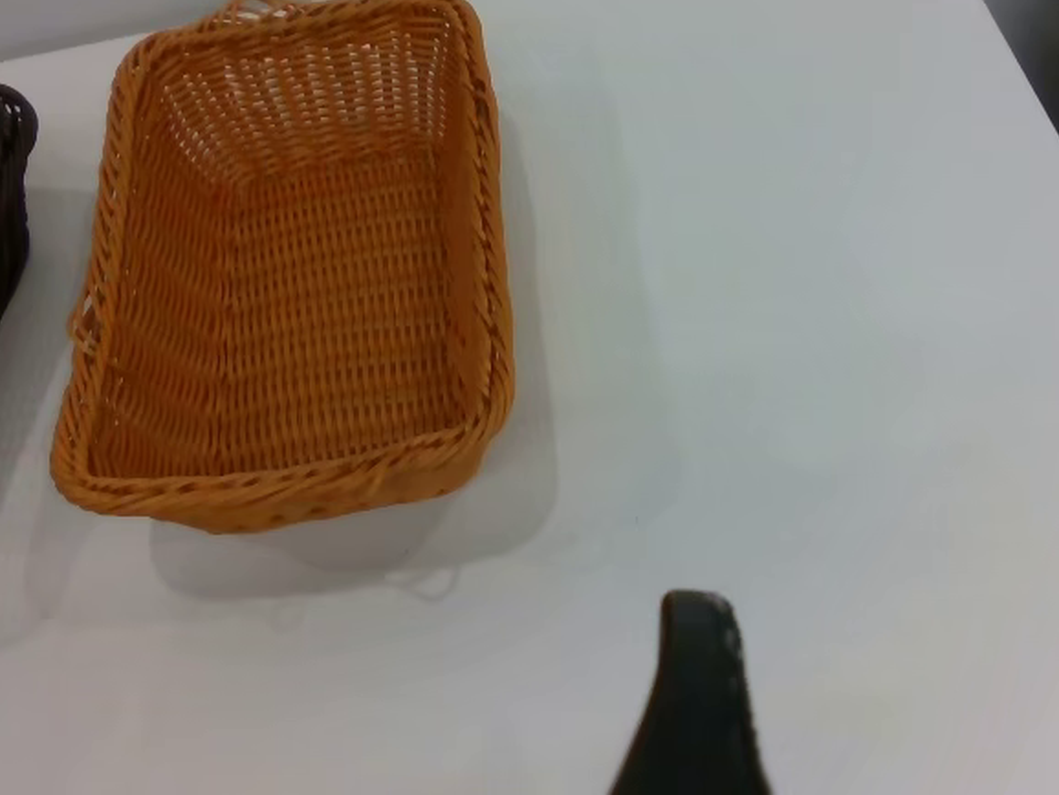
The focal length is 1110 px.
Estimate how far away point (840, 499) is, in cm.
50.3
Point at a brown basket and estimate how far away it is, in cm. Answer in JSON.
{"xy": [286, 264], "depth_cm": 61.1}
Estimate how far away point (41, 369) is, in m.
0.597
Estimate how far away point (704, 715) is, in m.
0.097
